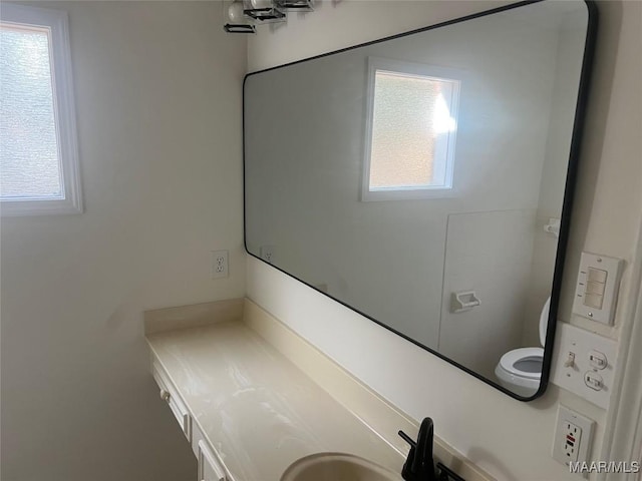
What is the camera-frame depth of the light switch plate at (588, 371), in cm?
88.9
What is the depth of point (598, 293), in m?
0.86
